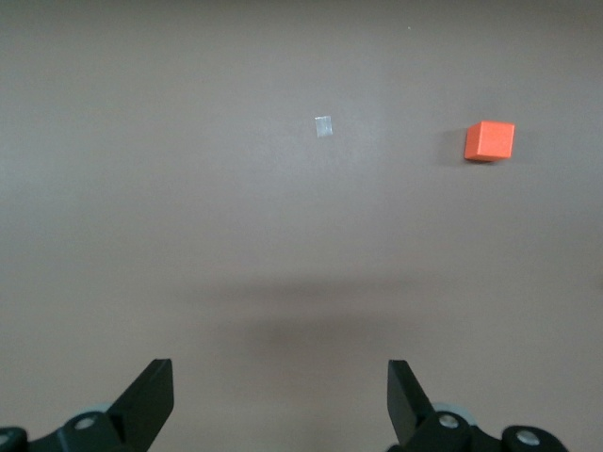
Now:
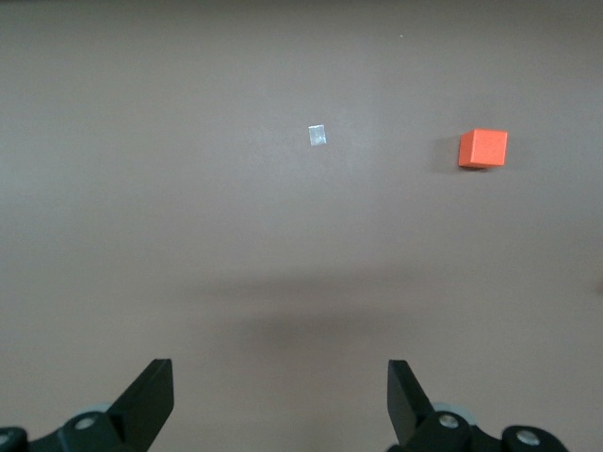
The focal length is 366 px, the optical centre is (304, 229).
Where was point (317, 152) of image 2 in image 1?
[324, 143]
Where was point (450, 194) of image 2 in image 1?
[456, 187]
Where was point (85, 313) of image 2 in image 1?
[89, 302]
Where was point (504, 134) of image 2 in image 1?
[511, 126]
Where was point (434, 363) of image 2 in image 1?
[438, 357]
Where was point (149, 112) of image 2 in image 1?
[156, 101]
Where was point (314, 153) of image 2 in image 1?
[320, 145]
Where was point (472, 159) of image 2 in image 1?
[479, 152]
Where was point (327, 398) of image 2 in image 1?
[330, 390]
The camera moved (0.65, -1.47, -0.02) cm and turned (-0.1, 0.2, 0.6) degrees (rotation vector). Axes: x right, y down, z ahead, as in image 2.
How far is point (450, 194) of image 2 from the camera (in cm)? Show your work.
Same point in image 1: (456, 187)
Lens distortion: small
Corrected for the turn = (456, 187) rotated by (0.1, -0.2, -0.6) degrees = (454, 185)
Shift in y = 185 - 194 = -9 px, too small to triangulate
Depth ≈ 57.3 cm
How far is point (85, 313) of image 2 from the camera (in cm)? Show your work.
Same point in image 1: (89, 302)
Lens distortion: small
Corrected for the turn = (89, 302) rotated by (0.1, -0.2, -0.6) degrees = (88, 304)
Shift in y = 304 - 313 = -9 px, too small to triangulate
Depth ≈ 60.1 cm
